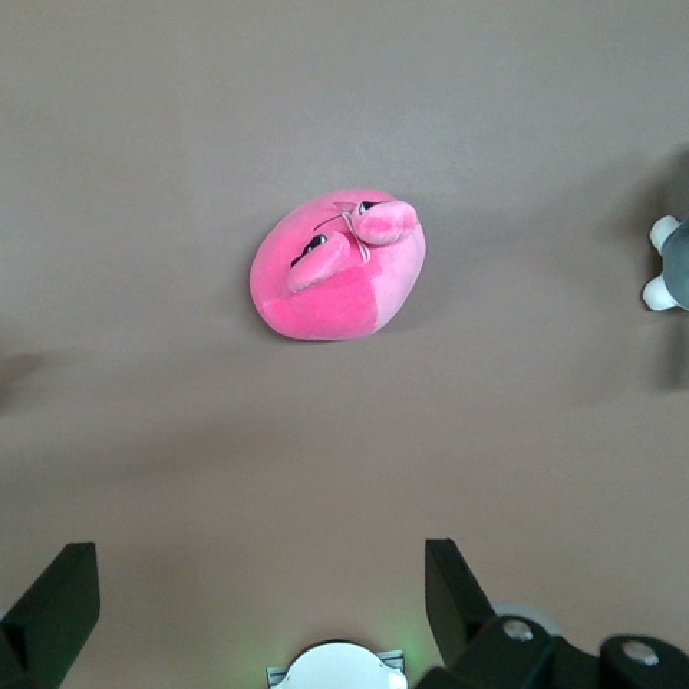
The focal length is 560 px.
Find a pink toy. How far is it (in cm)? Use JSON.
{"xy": [335, 269], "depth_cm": 49.3}
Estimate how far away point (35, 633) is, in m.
0.115
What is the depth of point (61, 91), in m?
0.614
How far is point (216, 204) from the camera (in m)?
0.640
